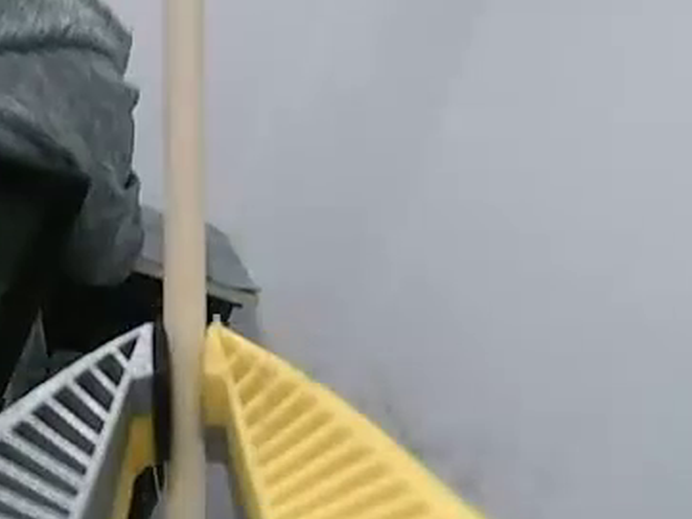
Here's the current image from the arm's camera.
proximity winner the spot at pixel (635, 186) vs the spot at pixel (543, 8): the spot at pixel (635, 186)
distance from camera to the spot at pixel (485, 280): 1373 millimeters
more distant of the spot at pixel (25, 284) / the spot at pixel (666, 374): the spot at pixel (666, 374)
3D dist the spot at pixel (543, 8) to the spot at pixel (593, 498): 751 millimeters
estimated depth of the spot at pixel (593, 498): 1109 millimeters
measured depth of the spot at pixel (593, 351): 1169 millimeters
